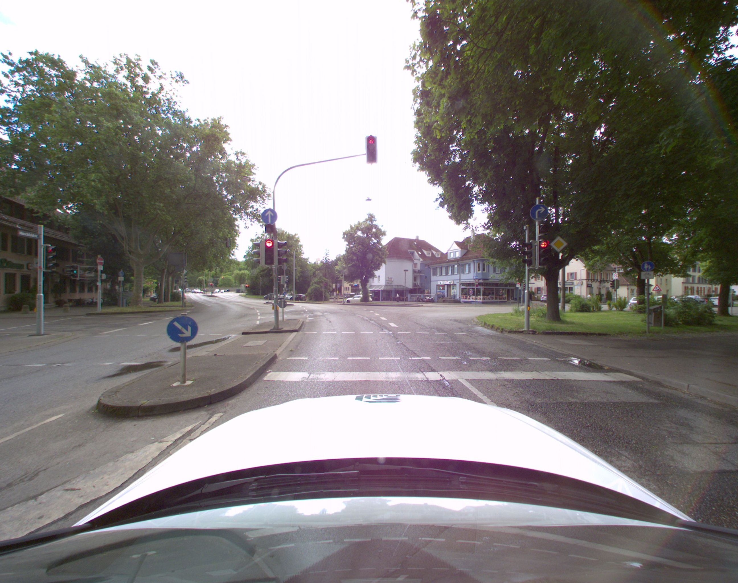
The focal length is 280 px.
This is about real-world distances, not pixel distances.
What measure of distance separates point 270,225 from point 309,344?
15.0ft

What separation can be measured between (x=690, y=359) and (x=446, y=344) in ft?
17.8

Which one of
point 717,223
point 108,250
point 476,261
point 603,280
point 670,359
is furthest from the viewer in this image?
point 603,280

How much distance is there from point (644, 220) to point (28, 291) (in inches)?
1577

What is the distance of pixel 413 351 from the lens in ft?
23.4

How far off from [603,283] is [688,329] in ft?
161

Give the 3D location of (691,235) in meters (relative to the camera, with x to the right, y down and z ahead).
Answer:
(19.92, -3.36, 17.32)

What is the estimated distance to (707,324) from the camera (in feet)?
47.0

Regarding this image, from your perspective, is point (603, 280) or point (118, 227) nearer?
point (118, 227)

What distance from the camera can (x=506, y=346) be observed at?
7772mm

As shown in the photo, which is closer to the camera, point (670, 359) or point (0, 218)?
point (670, 359)

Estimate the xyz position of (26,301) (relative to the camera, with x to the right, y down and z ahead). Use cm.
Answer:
(-2719, 86, 2161)

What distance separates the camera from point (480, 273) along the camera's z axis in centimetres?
4320

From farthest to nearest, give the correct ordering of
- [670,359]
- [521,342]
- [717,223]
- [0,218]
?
[0,218], [717,223], [521,342], [670,359]

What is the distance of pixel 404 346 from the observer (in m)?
7.59

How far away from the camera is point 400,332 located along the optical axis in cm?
1032

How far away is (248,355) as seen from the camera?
19.8 ft

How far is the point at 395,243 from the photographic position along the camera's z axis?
203 feet

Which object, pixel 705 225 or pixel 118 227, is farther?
pixel 118 227

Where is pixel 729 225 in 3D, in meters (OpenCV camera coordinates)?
(18.19, -3.26, 14.14)

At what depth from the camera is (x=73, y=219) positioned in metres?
25.0

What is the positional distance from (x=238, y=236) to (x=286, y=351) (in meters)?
34.6

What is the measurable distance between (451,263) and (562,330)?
39.9 meters
